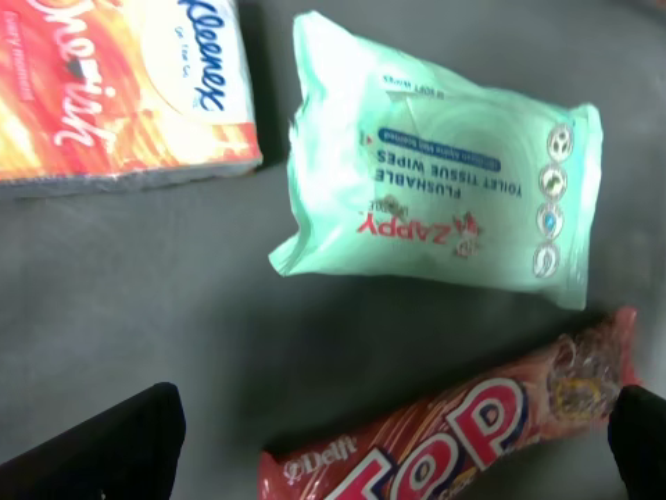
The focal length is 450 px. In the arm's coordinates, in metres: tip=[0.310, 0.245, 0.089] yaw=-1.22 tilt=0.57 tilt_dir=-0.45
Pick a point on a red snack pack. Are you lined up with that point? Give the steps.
Red snack pack: at (415, 456)
Where the gripper would land: (305, 332)
Gap right in the picture ≈ 0.035 m
Gap up in the picture ≈ -0.044 m
Picture right, in the arm's axes = (cos(yaw), sin(yaw)) = (cos(-1.22), sin(-1.22)) = (0.344, -0.939)
Picture up, in the arm's axes = (-sin(yaw), cos(yaw)) = (0.939, 0.344)
Move = gap right * picture right + gap up * picture up = 0.035 * (0.344, -0.939) + (-0.044) * (0.939, 0.344) = (-0.029, -0.048) m
New position = tip + move = (0.310, 0.245) + (-0.029, -0.048) = (0.281, 0.197) m
Distance to move = sqrt((-0.029)^2 + (-0.048)^2) = 0.056 m
Lined up (within 0.02 m)? 0.056 >= 0.02, so no
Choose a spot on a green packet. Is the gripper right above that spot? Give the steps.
Green packet: at (443, 167)
Where the gripper would land: (305, 332)
Gap right in the picture ≈ 0.042 m
Gap up in the picture ≈ 0.058 m
Picture right, in the arm's axes = (cos(yaw), sin(yaw)) = (cos(-1.22), sin(-1.22)) = (0.344, -0.939)
Picture up, in the arm's axes = (-sin(yaw), cos(yaw)) = (0.939, 0.344)
Move = gap right * picture right + gap up * picture up = 0.042 * (0.344, -0.939) + 0.058 * (0.939, 0.344) = (0.069, -0.019) m
New position = tip + move = (0.310, 0.245) + (0.069, -0.019) = (0.379, 0.226) m
Distance to move = sqrt(0.069^2 + (-0.019)^2) = 0.072 m
Lined up (within 0.02 m)? 0.072 >= 0.02, so no
